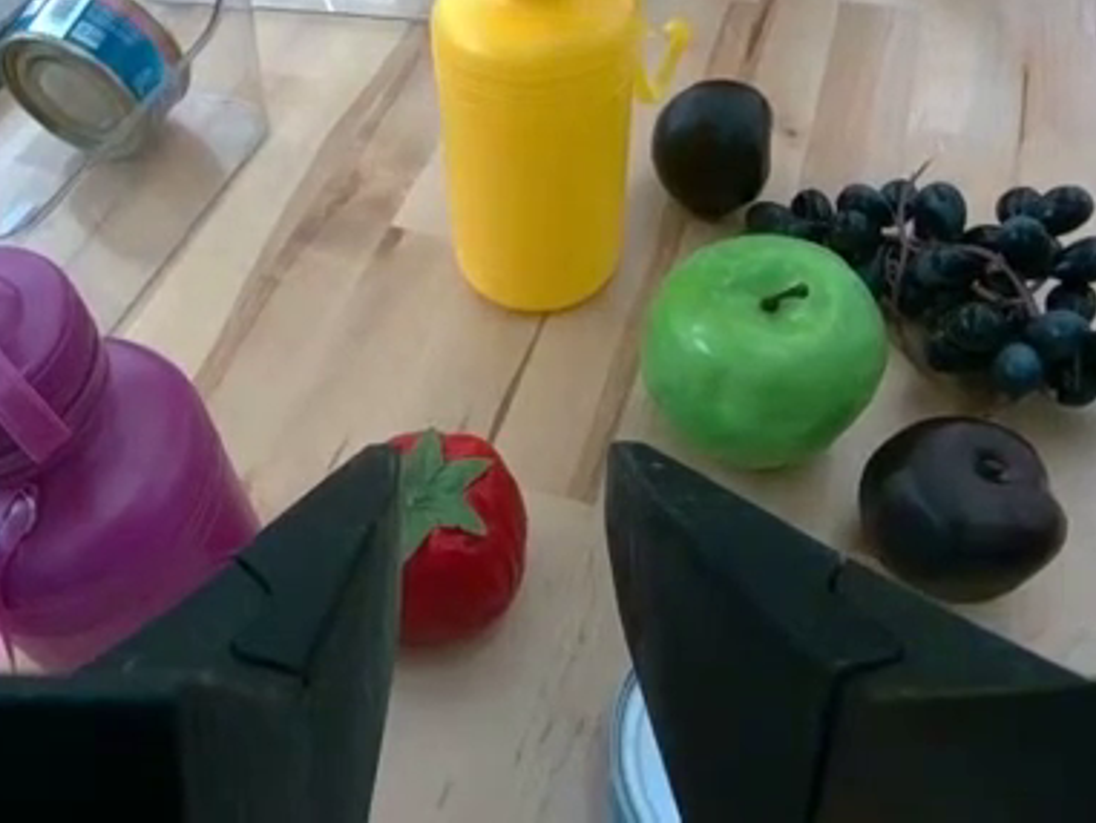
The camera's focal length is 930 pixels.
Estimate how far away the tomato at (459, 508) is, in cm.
28.3
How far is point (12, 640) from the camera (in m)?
0.20
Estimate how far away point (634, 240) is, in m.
0.42
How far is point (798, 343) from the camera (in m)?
0.29
